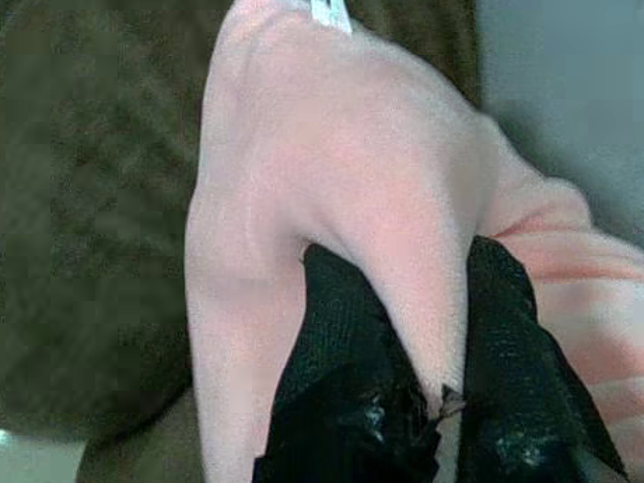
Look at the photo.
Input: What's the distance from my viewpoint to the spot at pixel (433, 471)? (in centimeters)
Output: 6.1 centimeters
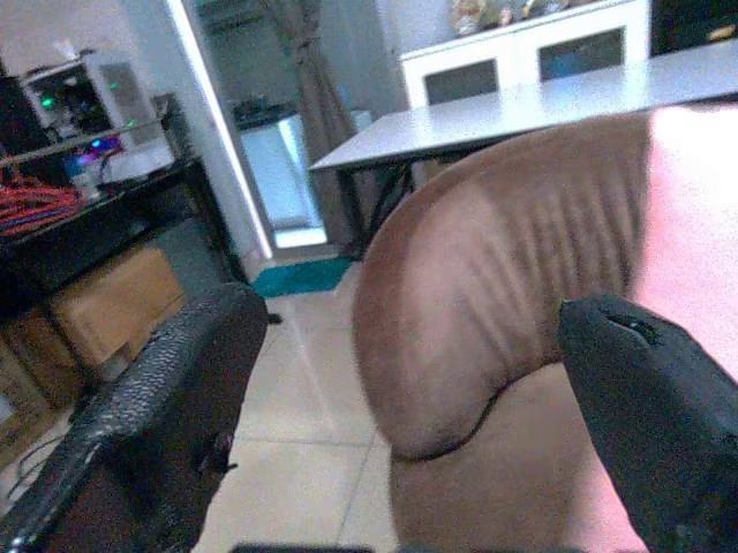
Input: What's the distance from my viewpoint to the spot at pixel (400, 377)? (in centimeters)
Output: 63.2 centimeters
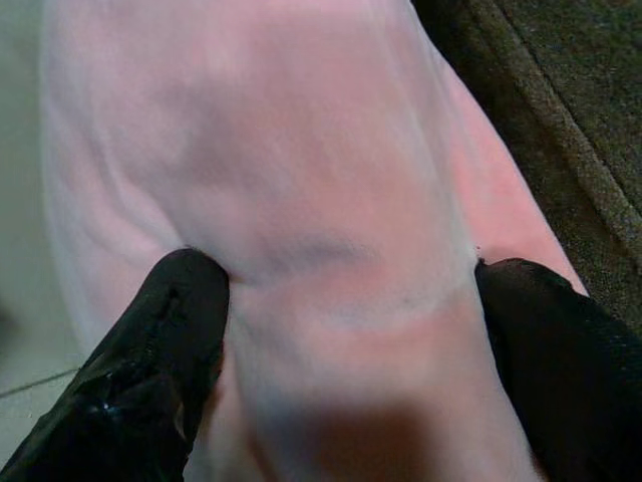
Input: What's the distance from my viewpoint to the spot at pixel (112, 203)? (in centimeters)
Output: 10.2 centimeters
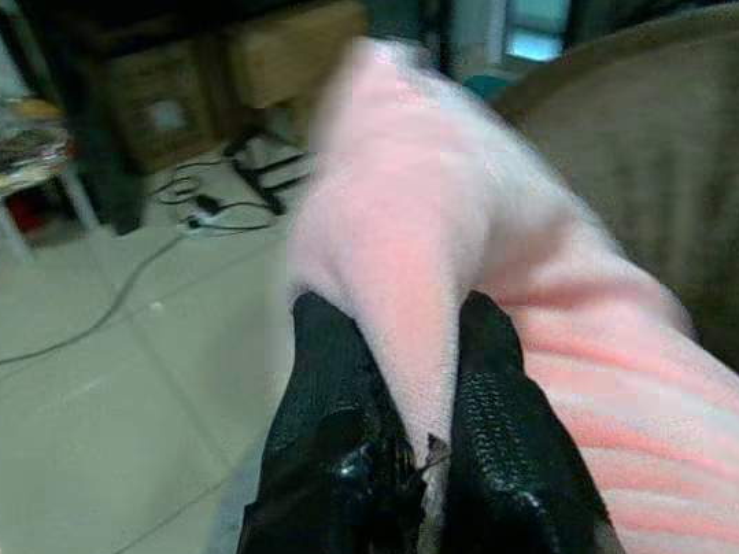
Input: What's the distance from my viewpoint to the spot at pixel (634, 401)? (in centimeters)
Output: 11.2 centimeters
